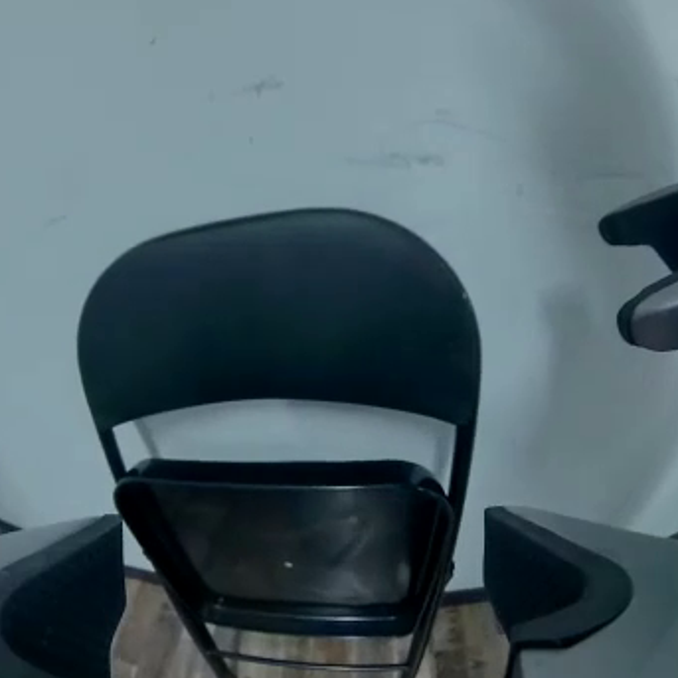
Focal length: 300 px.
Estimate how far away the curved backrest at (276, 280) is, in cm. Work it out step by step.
Real size ~ 17.6 cm
Edge pixels: (275, 215), (279, 398)
Size in pixels = sqrt((279 - 275)**2 + (398 - 215)**2) = 183 px
Distance from the camera = focal length * real size / size in pixels = 300 * 17.6 / 183 = 28.9 cm
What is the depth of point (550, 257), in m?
0.25
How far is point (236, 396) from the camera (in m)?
0.31
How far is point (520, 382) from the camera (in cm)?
32.6
